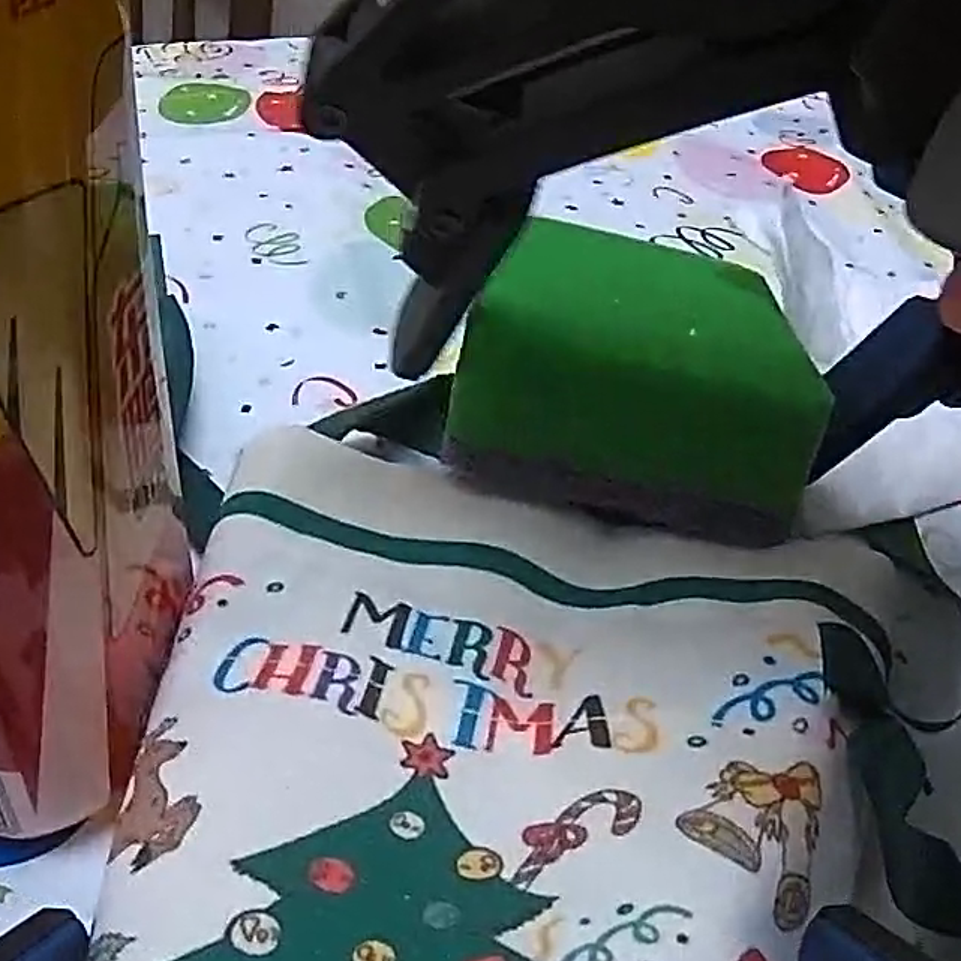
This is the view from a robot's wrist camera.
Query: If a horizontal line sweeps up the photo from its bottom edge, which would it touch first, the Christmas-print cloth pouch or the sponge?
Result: the Christmas-print cloth pouch
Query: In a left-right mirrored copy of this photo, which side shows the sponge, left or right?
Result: left
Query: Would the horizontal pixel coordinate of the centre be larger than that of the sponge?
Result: no
